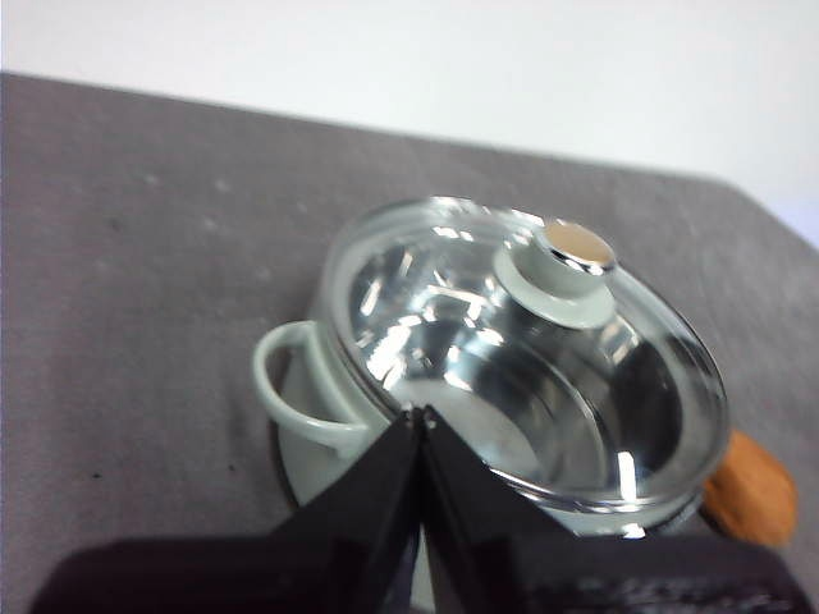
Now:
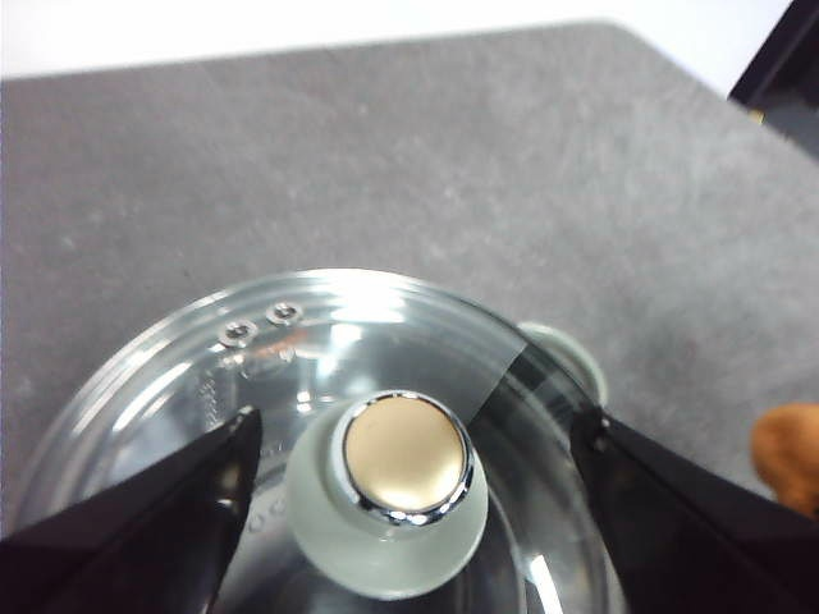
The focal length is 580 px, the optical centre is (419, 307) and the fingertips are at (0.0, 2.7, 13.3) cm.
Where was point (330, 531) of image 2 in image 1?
[528, 288]
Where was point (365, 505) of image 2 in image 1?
[558, 256]
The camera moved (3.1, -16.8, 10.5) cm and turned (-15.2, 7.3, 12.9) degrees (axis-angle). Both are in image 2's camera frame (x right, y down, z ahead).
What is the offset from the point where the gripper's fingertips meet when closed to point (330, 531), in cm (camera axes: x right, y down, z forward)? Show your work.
In image 1: (528, 288)
Lens distortion: small
Without the rotation = (528, 288) rotated by (15.2, -7.3, -12.9) degrees = (432, 115)
Disparity in y = 115 − 531 = -416 px
Pixels from centre = 115 − 307 = -192 px
Depth = (focal length × move down − pixels from centre × move ahead) ÷ disparity = (580 × (-16.8) − (-192) × 10.5) ÷ (-416) = (-9744 − (-2016)) ÷ (-416) = -7728 ÷ (-416) = 18.6 cm
Right of the camera = (x − centre x) × depth ÷ focal length = (330 − 419) × 18.6 ÷ 580 = -2.9 cm
Down from the camera = (y − centre y) × depth ÷ focal length = (531 − 307) × 18.6 ÷ 580 = 7.2 cm
From the fingertips = (right, down, depth) − fingertips = (-2.9, 7.2, 18.6) − (0.0, 2.7, 13.3) = (-2.9, 4.5, 5.3) cm
If I closed now, would that point be between the fingertips? no
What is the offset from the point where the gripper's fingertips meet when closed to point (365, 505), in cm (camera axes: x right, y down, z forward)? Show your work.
In image 1: (558, 256)
Lens distortion: small
Without the rotation = (558, 256) rotated by (15.2, -7.3, -12.9) degrees = (455, 74)
Disparity in y = 74 − 505 = -431 px
Pixels from centre = 74 − 307 = -233 px
Depth = (focal length × move down − pixels from centre × move ahead) ÷ disparity = (580 × (-16.8) − (-233) × 10.5) ÷ (-431) = (-9744 − (-2446.5)) ÷ (-431) = -7297.5 ÷ (-431) = 16.9 cm
Right of the camera = (x − centre x) × depth ÷ focal length = (365 − 419) × 16.9 ÷ 580 = -1.6 cm
Down from the camera = (y − centre y) × depth ÷ focal length = (505 − 307) × 16.9 ÷ 580 = 5.8 cm
From the fingertips = (right, down, depth) − fingertips = (-1.6, 5.8, 16.9) − (0.0, 2.7, 13.3) = (-1.6, 3.1, 3.6) cm
If I closed now, would that point be between the fingertips? no
